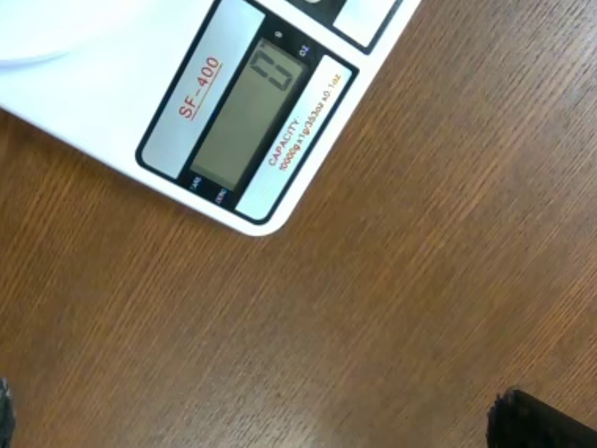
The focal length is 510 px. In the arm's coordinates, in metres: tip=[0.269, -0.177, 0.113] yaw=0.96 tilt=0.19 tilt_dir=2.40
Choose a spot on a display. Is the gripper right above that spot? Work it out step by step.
Display: at (267, 80)
Where the gripper would land: (250, 236)
Gap right in the image ≈ 0.006 m
Gap up in the image ≈ 0.063 m
Image right, in the arm's axes = (cos(yaw), sin(yaw)) = (cos(0.96), sin(0.96)) = (0.574, 0.819)
Image up, in the arm's axes = (-sin(yaw), cos(yaw)) = (-0.819, 0.574)
Move = gap right · image right + gap up · image up = 0.006 · (0.574, 0.819) + 0.063 · (-0.819, 0.574) = (-0.048, 0.041) m
Target = tip + move = (0.269, -0.177) + (-0.048, 0.041) = (0.221, -0.136) m
Length of the move = √((-0.048)² + 0.041²) = 0.063 m
Lined up (within 0.02 m)? 0.063 ≥ 0.02, so no
